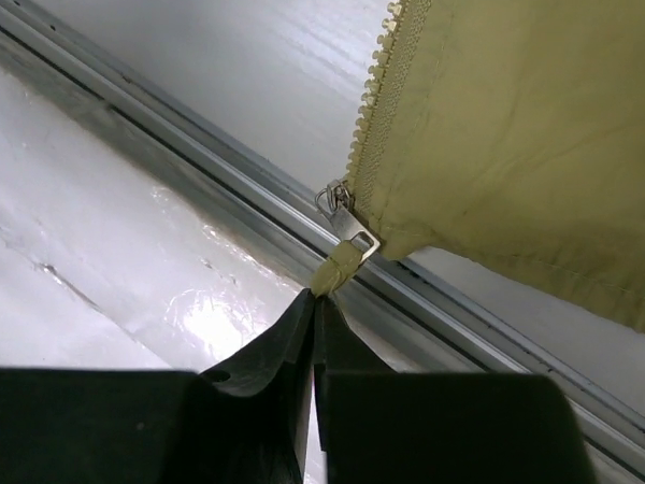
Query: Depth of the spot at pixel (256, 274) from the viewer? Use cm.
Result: Depth: 17.2 cm.
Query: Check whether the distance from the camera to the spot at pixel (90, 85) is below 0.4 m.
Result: Yes
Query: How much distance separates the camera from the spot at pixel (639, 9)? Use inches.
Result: Approximately 3.1 in.
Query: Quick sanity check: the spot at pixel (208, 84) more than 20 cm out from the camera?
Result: No
